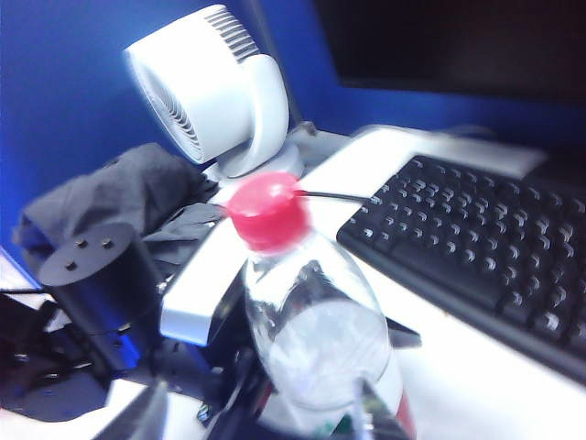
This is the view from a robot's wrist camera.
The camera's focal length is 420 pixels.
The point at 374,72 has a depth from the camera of 17 inches.
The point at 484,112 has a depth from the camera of 21 inches.
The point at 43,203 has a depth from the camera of 20 inches.
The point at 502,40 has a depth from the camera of 12 inches.
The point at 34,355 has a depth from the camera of 10 inches.
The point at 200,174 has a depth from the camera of 26 inches.
